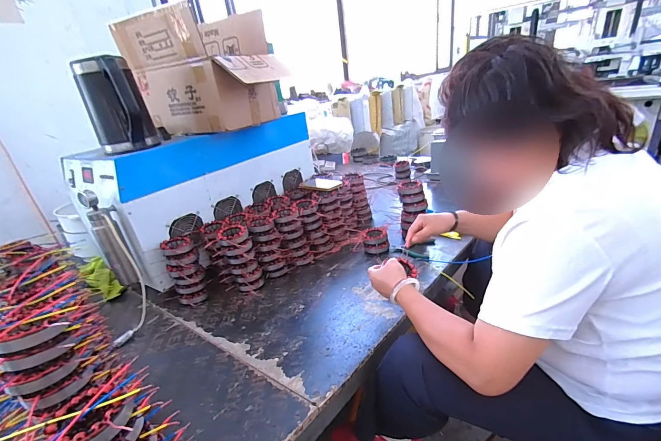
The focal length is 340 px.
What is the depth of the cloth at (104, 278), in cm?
113.0
